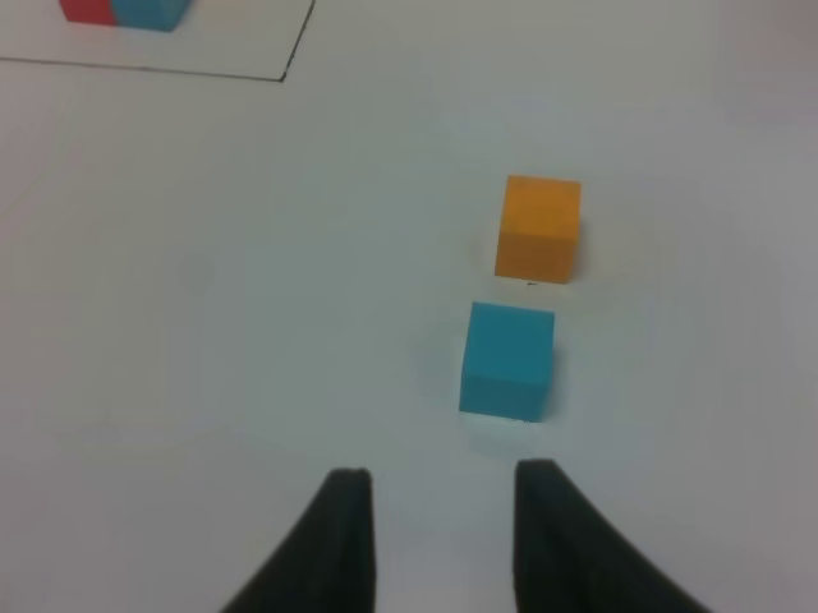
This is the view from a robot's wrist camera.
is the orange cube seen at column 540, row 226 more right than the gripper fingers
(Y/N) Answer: Y
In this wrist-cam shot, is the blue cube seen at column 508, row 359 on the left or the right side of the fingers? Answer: Easy: right.
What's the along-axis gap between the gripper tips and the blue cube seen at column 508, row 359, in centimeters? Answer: 22.3 cm forward.
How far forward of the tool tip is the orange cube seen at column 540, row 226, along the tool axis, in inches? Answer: I'd say 11.5 in.
